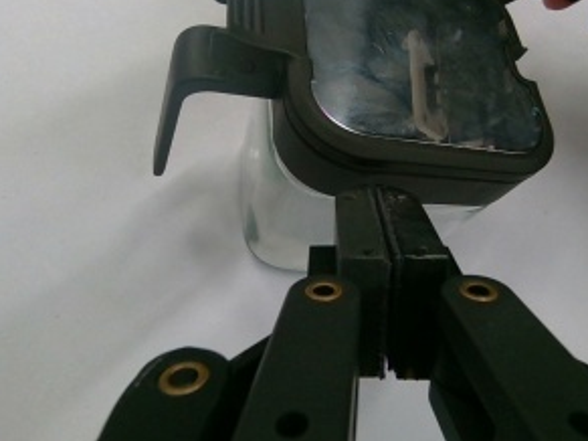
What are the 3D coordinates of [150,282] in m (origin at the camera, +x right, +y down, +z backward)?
(-0.050, 0.022, -0.159)

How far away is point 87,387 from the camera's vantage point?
14.2cm

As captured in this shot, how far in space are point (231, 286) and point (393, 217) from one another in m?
0.090

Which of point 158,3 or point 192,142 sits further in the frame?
point 158,3

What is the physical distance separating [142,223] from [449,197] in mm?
113

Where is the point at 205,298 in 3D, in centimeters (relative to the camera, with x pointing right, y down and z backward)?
(-3.2, 2.8, -16.1)

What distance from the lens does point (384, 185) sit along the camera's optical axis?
0.099 m

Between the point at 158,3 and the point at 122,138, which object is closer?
the point at 122,138

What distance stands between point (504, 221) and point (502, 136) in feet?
0.349

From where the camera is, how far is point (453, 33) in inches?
4.92

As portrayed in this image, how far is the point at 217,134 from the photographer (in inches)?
7.51

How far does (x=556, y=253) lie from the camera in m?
0.204

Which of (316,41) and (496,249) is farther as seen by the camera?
(496,249)

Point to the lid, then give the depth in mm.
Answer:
(411, 69), 116 mm

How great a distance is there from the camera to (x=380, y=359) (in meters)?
0.081

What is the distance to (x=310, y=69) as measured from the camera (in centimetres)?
10.6

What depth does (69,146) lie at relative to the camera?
0.174 m

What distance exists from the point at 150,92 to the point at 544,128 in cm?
15.5
